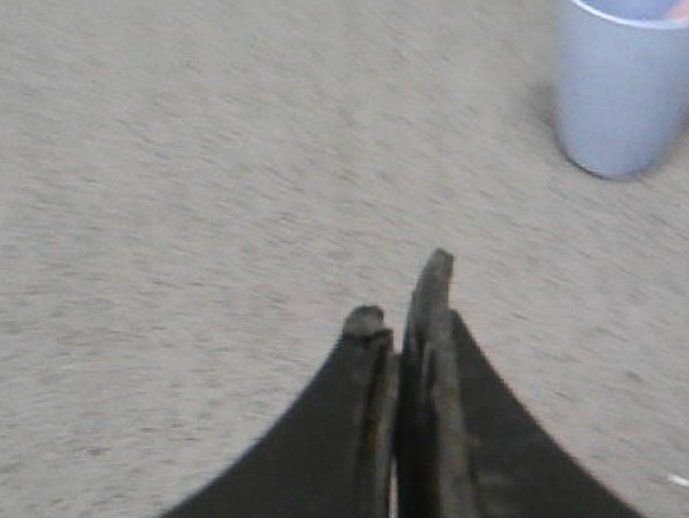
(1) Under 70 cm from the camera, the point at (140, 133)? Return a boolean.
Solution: true
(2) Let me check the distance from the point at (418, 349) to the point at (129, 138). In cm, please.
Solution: The real-world distance between the point at (418, 349) and the point at (129, 138) is approximately 40.7 cm.
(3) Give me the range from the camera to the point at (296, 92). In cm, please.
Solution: In camera coordinates, the point at (296, 92) has a depth of 50.9 cm.
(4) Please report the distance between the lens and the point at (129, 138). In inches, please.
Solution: Seen from the camera, the point at (129, 138) lies at a depth of 19.2 in.
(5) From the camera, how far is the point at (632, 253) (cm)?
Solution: From where the picture was taken, the point at (632, 253) is about 40.3 cm away.
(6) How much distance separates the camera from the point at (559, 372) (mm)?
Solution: The point at (559, 372) sits 363 mm from the camera.
